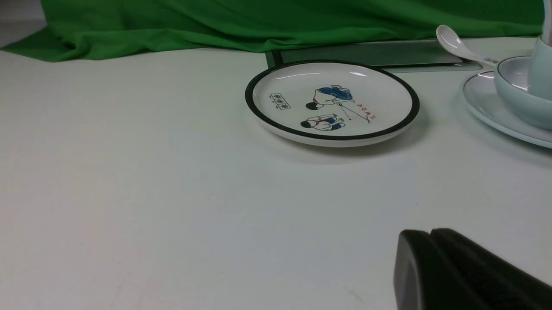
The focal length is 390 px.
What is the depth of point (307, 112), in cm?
42.8
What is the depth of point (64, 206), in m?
0.312
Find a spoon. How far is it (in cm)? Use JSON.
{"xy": [449, 40], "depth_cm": 56.9}
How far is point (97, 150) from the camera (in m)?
0.374
